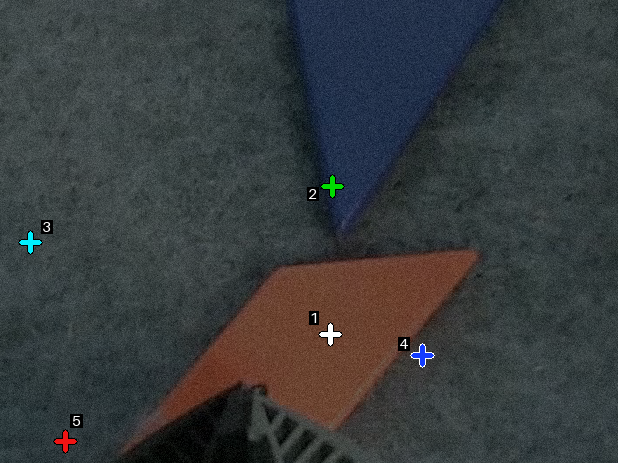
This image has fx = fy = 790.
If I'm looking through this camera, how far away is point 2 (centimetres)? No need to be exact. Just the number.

14

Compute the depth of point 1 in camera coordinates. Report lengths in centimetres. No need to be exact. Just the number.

13

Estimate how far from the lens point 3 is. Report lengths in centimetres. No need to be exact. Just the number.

15

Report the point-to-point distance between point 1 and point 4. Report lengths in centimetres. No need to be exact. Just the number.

2

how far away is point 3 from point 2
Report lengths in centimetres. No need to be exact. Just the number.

6

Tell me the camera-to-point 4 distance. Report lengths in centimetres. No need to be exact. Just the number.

14

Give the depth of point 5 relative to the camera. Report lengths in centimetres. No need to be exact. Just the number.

14

